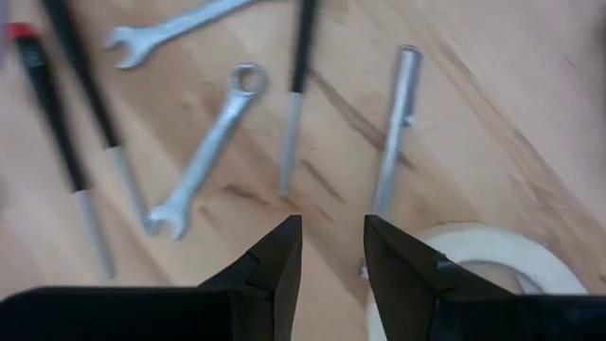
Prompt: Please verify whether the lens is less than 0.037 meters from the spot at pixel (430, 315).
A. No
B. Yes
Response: A. No

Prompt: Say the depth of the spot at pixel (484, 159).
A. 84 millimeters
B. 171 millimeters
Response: B. 171 millimeters

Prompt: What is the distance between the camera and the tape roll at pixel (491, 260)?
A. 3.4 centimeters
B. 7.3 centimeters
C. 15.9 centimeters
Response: C. 15.9 centimeters

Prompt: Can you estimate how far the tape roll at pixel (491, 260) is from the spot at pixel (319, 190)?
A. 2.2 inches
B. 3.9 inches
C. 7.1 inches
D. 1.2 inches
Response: B. 3.9 inches

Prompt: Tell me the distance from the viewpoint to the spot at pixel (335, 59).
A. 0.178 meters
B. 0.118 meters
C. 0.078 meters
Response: A. 0.178 meters

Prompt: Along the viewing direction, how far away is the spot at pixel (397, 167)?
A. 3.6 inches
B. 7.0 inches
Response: B. 7.0 inches

